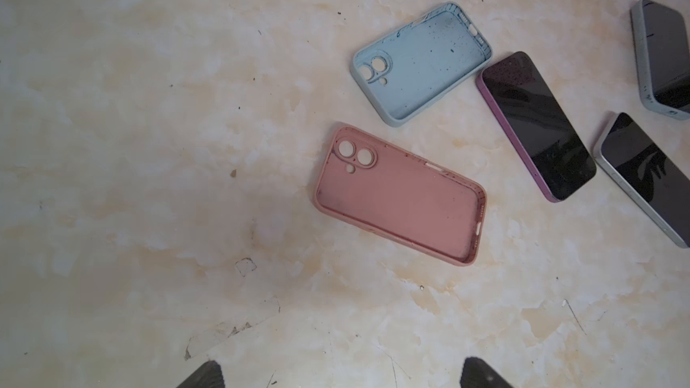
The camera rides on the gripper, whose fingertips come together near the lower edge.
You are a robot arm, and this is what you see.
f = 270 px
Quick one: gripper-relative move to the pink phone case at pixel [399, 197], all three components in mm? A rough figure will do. 53 to the right, 3 up, 159 forward
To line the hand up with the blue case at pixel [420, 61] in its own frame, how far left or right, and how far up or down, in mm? 83 to the right, 105 up
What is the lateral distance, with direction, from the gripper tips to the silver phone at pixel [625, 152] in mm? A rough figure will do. 311 to the right
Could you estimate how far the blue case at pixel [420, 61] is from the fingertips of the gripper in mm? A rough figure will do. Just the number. 280
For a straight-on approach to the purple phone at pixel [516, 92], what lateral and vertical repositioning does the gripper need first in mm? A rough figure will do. 184 to the right, 79 up
